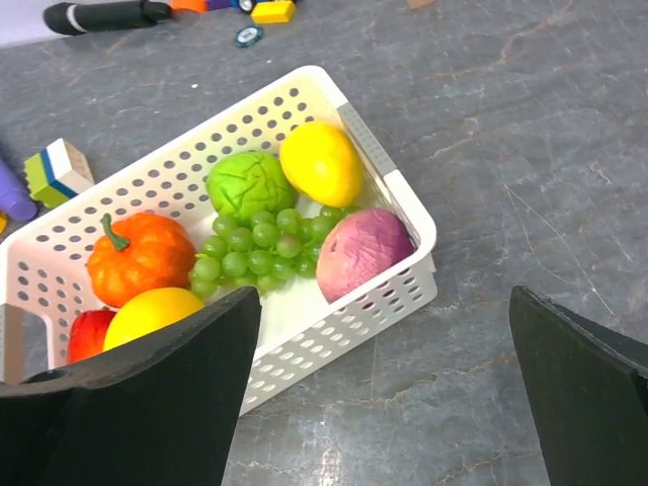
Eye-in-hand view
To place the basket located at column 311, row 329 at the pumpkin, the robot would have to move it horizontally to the left in the image.
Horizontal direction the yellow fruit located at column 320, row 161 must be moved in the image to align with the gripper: right.
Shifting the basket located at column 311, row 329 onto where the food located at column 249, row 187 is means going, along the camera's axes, 64 mm to the left, 94 mm up and 89 mm forward.
